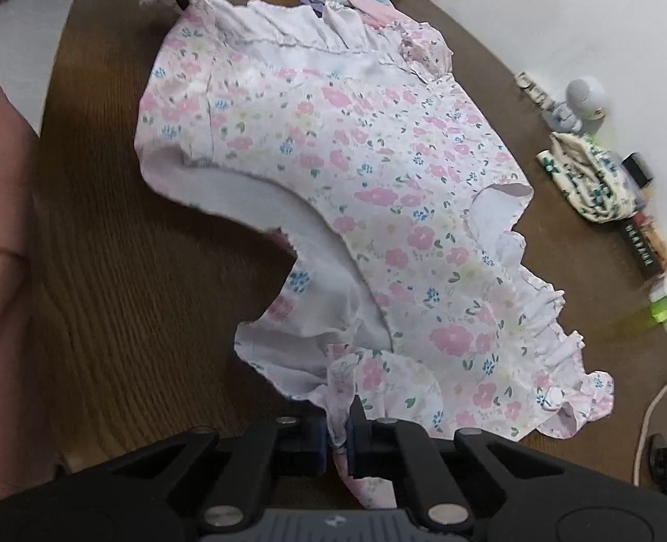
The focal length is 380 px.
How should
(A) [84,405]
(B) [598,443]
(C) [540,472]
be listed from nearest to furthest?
(C) [540,472], (A) [84,405], (B) [598,443]

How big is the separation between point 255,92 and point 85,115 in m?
0.140

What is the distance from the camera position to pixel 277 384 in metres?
0.162

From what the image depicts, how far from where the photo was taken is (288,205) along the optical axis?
247 mm

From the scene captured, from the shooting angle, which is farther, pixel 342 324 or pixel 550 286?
pixel 550 286

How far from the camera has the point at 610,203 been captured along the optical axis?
1.307 ft

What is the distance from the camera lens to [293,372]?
0.536 feet

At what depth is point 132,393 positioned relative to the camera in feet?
0.513

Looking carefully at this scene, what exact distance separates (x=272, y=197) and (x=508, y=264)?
0.191 meters

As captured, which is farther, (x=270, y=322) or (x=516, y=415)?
(x=516, y=415)

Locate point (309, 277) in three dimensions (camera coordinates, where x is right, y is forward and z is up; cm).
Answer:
(-1.1, 18.2, -0.3)

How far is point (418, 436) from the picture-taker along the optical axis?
8.4 cm

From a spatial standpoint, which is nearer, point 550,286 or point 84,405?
point 84,405

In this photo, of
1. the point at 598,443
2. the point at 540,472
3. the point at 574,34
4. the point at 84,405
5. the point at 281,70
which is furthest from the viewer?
the point at 574,34

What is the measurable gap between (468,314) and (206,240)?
0.173m

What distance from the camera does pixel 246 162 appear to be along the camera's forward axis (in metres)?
0.255

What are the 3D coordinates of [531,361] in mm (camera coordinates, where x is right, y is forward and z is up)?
(146, 249, -64)

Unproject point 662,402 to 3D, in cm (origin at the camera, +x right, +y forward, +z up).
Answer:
(41.5, 32.7, -15.0)

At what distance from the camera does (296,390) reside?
0.524 ft

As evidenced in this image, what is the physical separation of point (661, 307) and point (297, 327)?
1.791 ft

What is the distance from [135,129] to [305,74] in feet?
0.553

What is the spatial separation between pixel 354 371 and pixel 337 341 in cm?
2.5

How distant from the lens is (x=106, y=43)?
0.926 feet
